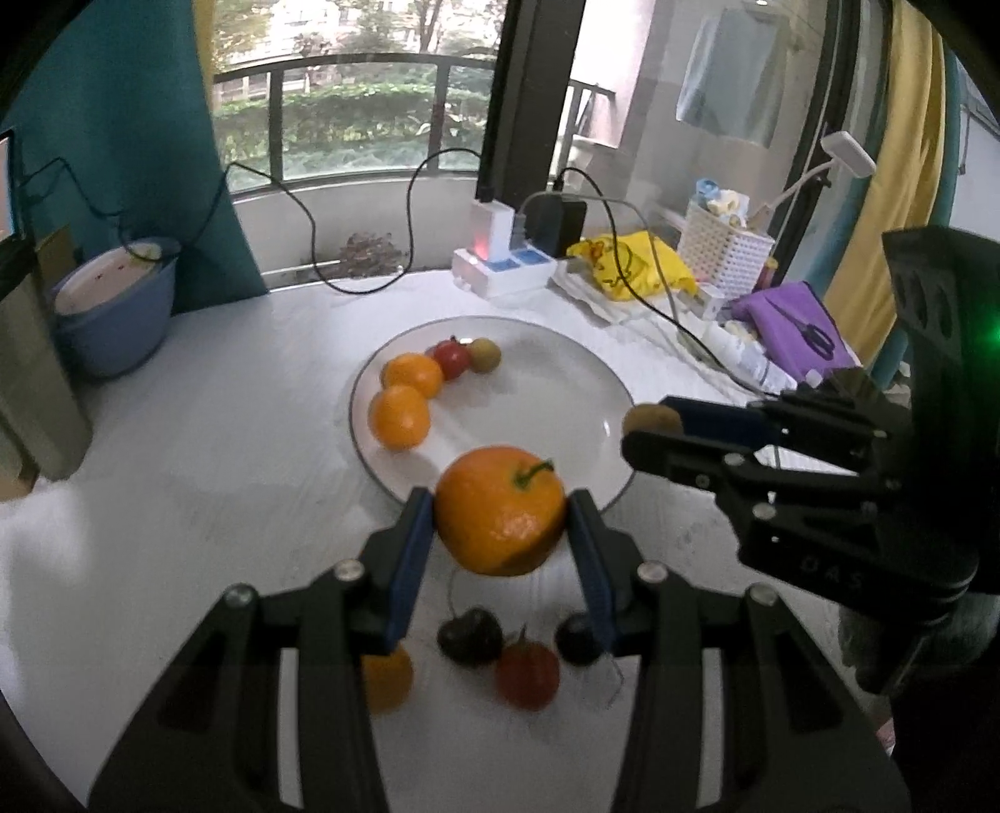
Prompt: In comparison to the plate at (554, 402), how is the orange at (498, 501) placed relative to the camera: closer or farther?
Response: closer

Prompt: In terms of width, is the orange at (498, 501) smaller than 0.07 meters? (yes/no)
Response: Yes.

